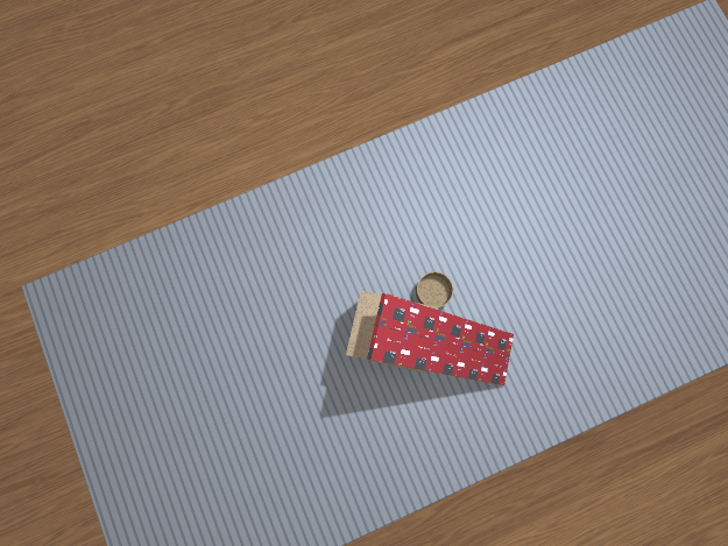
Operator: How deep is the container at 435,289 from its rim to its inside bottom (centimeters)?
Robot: 2.5
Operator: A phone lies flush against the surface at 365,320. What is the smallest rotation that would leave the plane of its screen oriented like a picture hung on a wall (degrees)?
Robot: 90
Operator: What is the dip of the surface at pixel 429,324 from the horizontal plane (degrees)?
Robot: 38
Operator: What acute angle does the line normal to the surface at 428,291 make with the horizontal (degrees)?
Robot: 90
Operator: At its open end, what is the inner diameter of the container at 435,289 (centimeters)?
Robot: 5.1
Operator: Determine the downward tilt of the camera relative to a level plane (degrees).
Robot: 81
